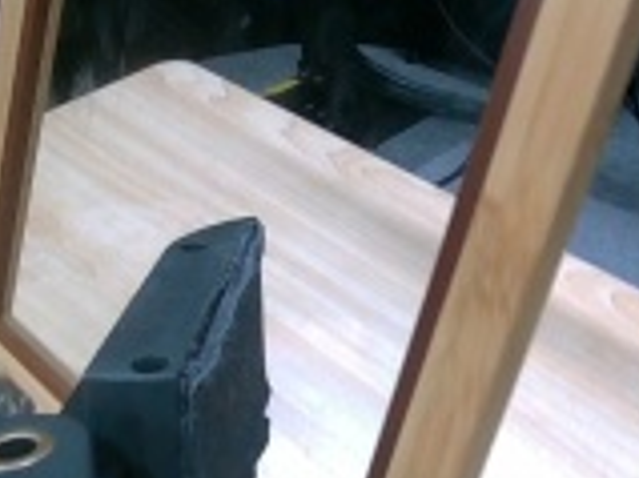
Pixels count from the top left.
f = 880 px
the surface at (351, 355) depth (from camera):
227 mm
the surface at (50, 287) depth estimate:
326 mm
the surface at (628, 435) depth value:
382 mm
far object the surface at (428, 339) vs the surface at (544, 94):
the surface at (428, 339)
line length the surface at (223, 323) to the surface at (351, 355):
148 mm
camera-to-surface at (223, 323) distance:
82 mm
